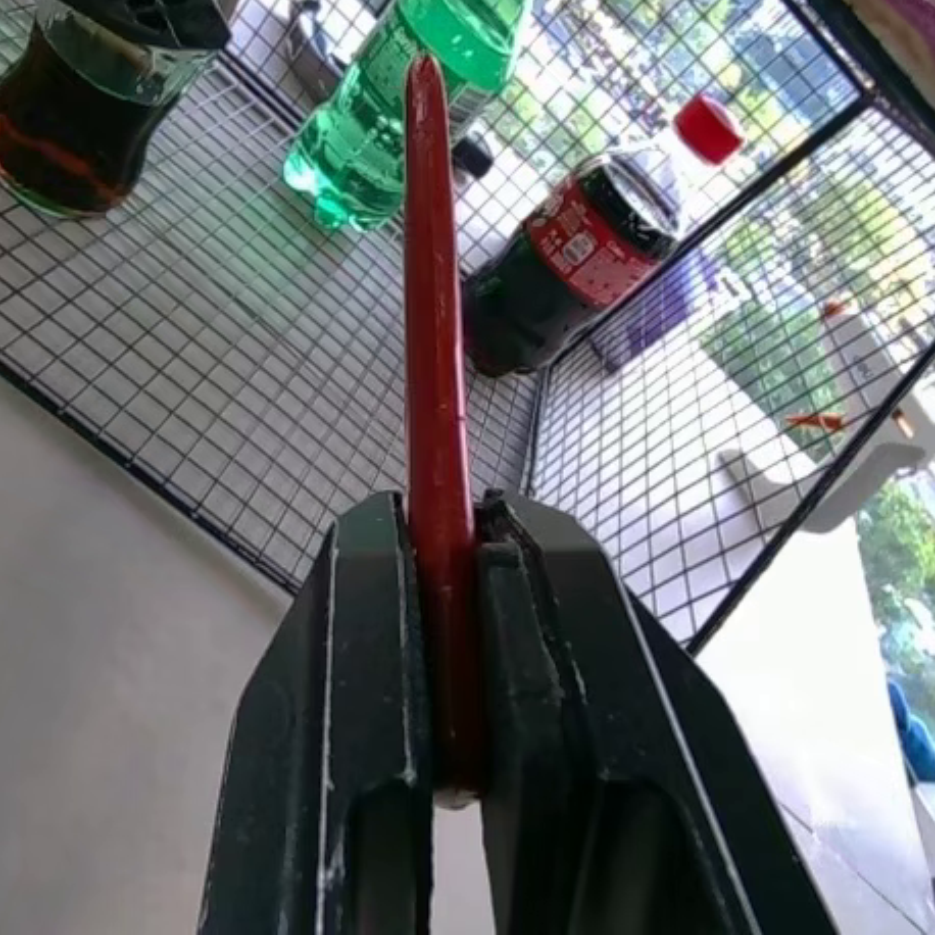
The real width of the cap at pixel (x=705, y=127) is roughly 28 mm.
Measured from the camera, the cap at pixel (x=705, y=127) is 333 mm away.
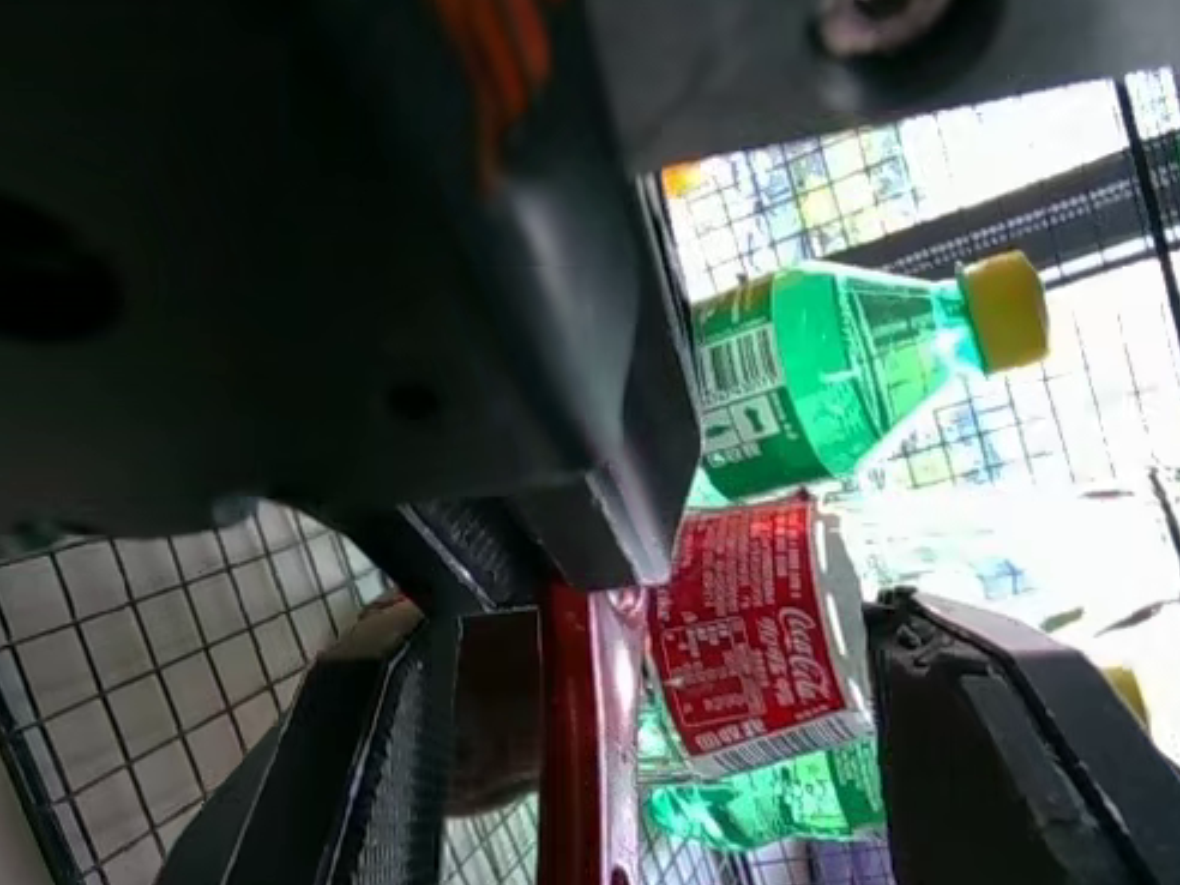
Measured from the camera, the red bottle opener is 90 mm away.
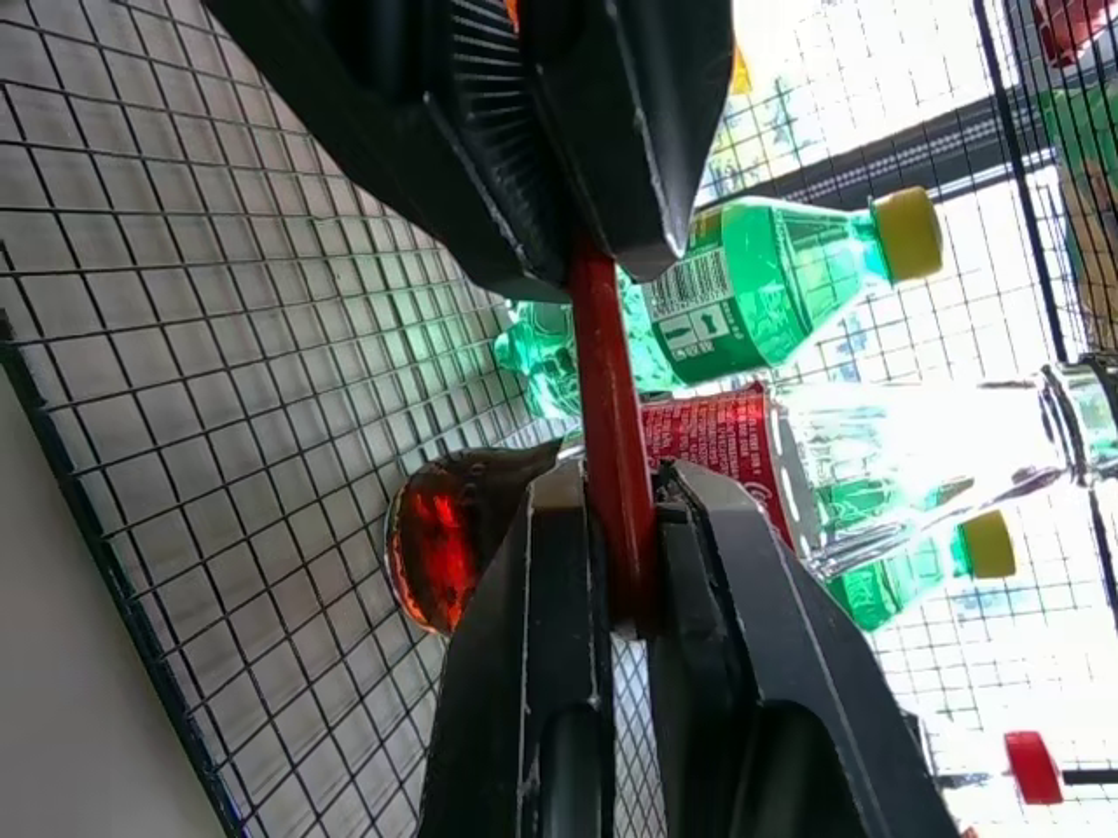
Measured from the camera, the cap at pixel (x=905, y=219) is 219 mm away.
